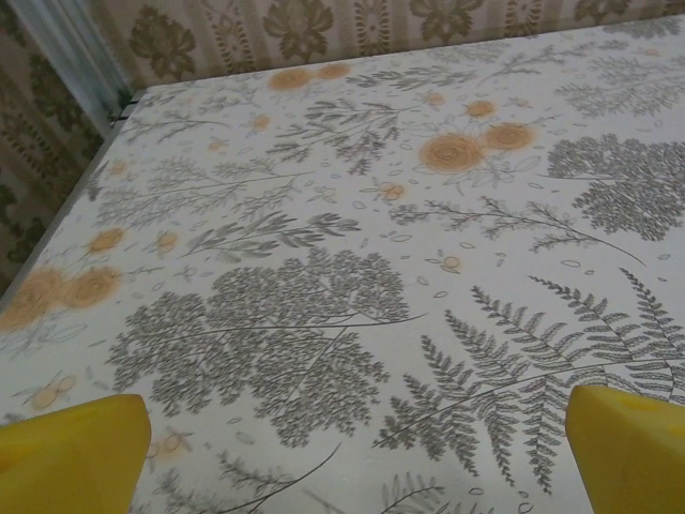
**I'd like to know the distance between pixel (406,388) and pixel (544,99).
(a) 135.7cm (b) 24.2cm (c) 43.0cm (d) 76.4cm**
b

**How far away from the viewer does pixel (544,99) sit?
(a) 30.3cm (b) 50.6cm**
a

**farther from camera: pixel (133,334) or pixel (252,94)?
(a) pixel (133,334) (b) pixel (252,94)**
b

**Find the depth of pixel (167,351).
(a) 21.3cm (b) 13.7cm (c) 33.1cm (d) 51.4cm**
a

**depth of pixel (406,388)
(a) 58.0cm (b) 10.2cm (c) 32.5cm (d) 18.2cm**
d

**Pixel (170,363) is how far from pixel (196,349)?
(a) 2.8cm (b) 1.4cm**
b

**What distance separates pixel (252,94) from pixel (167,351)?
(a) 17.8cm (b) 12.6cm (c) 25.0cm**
c

